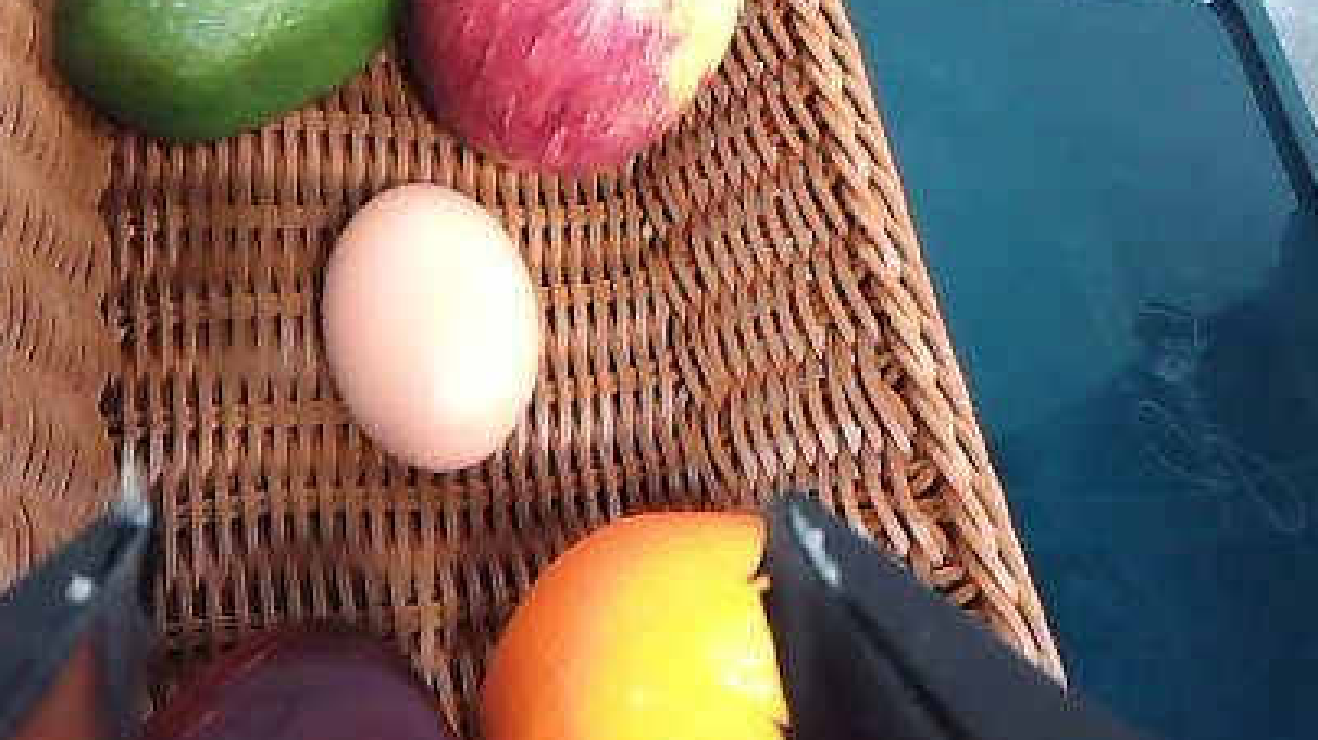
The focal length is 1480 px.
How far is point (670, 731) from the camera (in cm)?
24.4
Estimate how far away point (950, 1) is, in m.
0.437
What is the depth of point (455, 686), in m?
0.300
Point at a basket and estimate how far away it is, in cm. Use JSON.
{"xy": [112, 278], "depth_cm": 31.3}
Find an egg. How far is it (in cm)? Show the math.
Location: (429, 288)
Edge pixels: (432, 187), (432, 471)
Apparent size = 471 - 187 = 284 px
Real size ≈ 6.0 cm
Depth = focal length × real size / apparent size = 1480 × 6.0 / 284 = 31.3 cm
